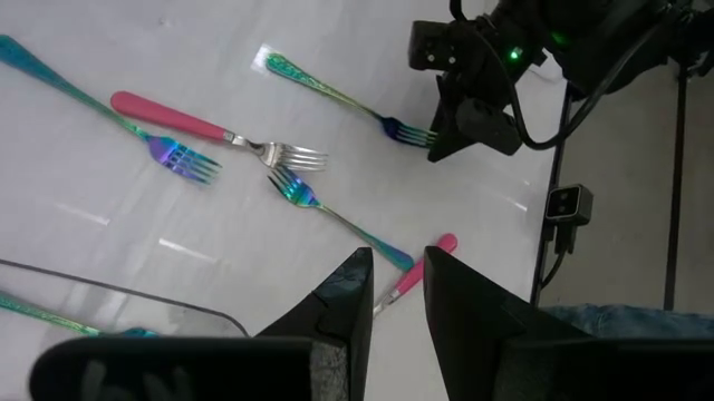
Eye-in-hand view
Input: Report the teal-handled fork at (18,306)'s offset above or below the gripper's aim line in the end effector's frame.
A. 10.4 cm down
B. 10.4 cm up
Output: A
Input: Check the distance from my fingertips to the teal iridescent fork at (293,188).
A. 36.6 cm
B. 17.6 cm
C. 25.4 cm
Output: C
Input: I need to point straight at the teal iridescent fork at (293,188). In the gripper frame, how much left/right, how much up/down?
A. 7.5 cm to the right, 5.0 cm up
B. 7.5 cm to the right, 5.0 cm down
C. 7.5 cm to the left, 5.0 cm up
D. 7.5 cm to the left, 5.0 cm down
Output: D
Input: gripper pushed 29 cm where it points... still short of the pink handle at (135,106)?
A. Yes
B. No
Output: B
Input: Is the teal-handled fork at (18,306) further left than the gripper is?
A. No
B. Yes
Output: B
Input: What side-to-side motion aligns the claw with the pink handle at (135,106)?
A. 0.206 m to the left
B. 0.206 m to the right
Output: A
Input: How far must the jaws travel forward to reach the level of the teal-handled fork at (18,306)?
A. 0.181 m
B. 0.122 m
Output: B
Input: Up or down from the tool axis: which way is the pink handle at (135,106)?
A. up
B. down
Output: A
